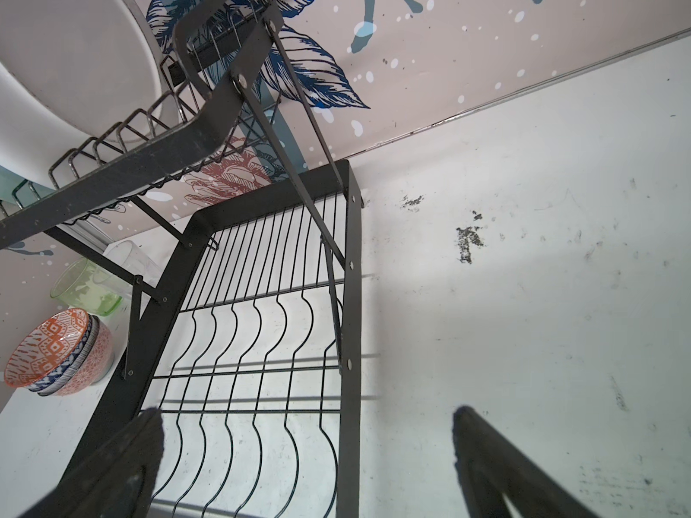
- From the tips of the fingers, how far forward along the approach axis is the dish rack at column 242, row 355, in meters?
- ~0.196 m
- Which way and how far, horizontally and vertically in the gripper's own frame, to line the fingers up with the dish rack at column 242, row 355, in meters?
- Left 0.075 m / down 0.166 m
